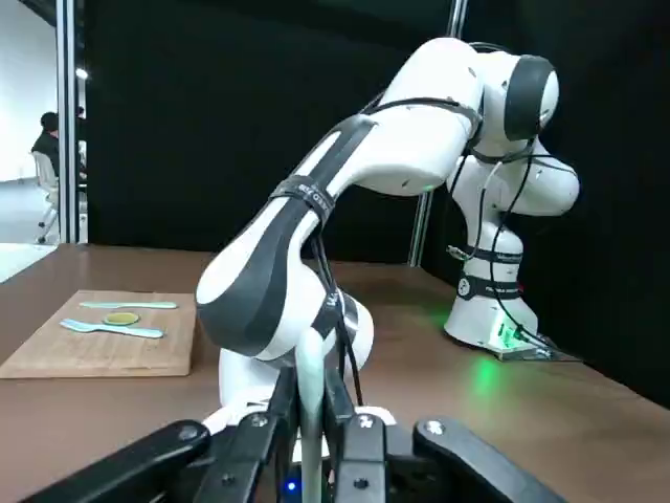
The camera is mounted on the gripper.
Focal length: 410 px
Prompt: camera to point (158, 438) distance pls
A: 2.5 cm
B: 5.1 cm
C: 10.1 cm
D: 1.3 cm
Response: C: 10.1 cm

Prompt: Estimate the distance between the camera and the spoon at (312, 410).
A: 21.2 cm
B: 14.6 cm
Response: B: 14.6 cm

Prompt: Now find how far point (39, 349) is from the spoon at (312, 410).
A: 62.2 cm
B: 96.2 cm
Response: A: 62.2 cm

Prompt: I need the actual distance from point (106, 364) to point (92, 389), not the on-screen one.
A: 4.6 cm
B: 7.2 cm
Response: A: 4.6 cm

